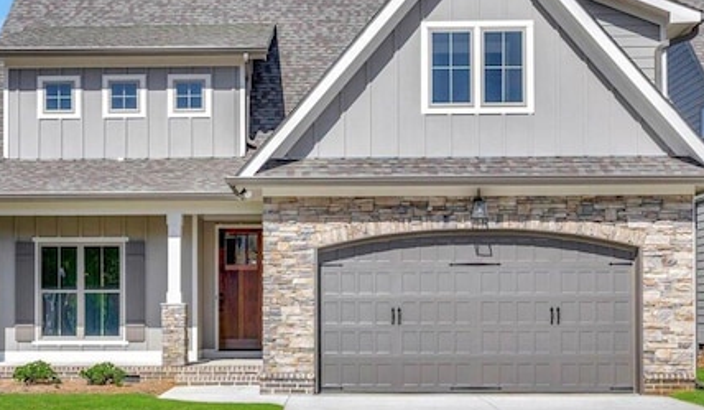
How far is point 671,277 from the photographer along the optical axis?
587 inches

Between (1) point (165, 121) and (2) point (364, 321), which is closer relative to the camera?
(2) point (364, 321)

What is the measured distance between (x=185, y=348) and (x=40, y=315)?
120 inches

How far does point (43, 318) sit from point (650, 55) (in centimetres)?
1070

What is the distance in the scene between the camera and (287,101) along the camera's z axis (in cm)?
1897

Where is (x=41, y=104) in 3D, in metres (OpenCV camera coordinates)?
(-5.25, -1.70, 17.94)

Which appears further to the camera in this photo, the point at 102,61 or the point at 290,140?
the point at 102,61

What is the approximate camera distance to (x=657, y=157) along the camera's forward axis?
15059mm

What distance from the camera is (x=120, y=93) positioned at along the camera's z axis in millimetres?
17940

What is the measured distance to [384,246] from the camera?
15.1 meters

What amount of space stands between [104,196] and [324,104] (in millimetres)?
3950

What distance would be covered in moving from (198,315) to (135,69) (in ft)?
13.9

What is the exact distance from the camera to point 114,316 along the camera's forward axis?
17939 mm

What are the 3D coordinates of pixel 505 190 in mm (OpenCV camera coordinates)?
(2102, -204, 14823)

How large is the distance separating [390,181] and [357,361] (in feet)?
8.63

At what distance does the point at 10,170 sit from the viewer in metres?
17.5

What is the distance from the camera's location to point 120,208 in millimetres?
16782

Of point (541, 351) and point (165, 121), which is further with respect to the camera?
point (165, 121)

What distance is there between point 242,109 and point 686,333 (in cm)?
780

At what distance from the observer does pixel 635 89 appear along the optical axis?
14.8 meters

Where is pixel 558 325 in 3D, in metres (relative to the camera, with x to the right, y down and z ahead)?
(2.86, 1.67, 15.12)
